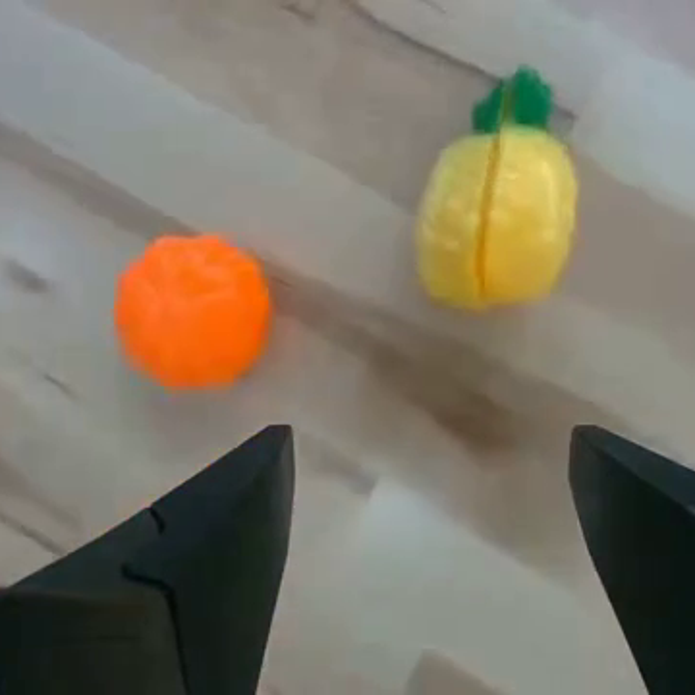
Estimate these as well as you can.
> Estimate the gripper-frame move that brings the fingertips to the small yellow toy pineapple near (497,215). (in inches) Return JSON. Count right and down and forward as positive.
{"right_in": 0.7, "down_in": -1.1, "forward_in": 3.2}
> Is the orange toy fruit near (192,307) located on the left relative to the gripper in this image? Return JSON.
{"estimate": true}
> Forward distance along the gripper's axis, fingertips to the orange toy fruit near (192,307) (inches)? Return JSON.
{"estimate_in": 3.4}
